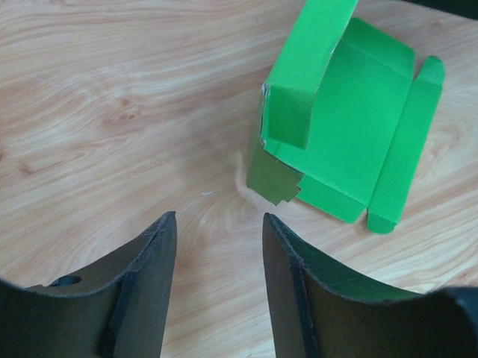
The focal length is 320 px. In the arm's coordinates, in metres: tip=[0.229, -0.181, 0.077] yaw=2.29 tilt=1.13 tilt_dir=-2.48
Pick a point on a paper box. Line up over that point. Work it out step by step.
Paper box: pixel (347, 126)
Spot straight below the gripper: (205, 231)
Gap right in the image ≈ 0.102 m
Gap up in the image ≈ 0.078 m
Image right, in the arm's axes = (cos(yaw), sin(yaw)) = (cos(2.29), sin(2.29)) = (-0.659, 0.752)
Image up, in the arm's axes = (-sin(yaw), cos(yaw)) = (-0.752, -0.659)
Move = gap right * image right + gap up * image up = 0.102 * (-0.659, 0.752) + 0.078 * (-0.752, -0.659) = (-0.126, 0.025) m
Goal = tip + move = (0.229, -0.181) + (-0.126, 0.025) = (0.103, -0.156) m
Length of the move = sqrt((-0.126)^2 + 0.025^2) = 0.128 m
Already lined up (within 0.02 m)? 0.128 >= 0.02, so no
